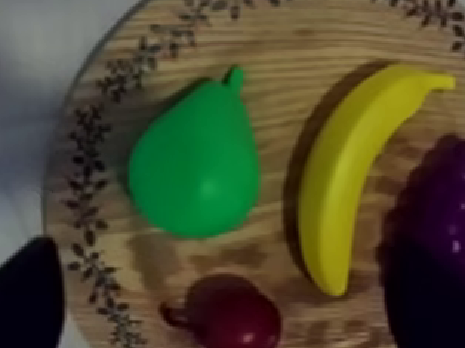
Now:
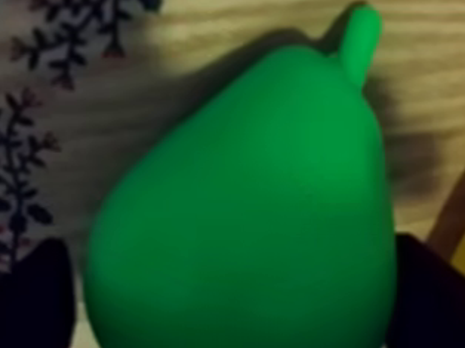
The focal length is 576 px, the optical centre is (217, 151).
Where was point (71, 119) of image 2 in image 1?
[118, 117]
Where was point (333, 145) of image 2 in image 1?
[224, 101]
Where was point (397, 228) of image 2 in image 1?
[268, 175]
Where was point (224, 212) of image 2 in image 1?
[187, 119]
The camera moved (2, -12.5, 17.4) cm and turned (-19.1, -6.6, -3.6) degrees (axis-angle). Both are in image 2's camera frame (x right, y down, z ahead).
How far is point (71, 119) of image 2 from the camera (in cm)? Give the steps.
In image 1: (118, 117)
Lens distortion: small
Without the rotation = (118, 117) rotated by (19.1, 6.6, 3.6) degrees = (189, -90)
Parallax in y = -90 − 119 = -209 px
Pixels from centre = -90 − 151 = -241 px
Depth = (focal length × move down − pixels from centre × move ahead) / parallax = (576 × (-12.5) − (-241) × 17.4) / (-209) = (-7200 − (-4193.4)) / (-209) = -3006.6 / (-209) = 14.4 cm
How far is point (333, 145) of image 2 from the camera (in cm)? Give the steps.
In image 1: (224, 101)
Lens distortion: small
Without the rotation = (224, 101) rotated by (19.1, 6.6, 3.6) degrees = (305, -105)
Parallax in y = -105 − 145 = -250 px
Pixels from centre = -105 − 151 = -256 px
Depth = (focal length × move down − pixels from centre × move ahead) / parallax = (576 × (-12.5) − (-256) × 17.4) / (-250) = (-7200 − (-4454.4)) / (-250) = -2745.6 / (-250) = 11.0 cm
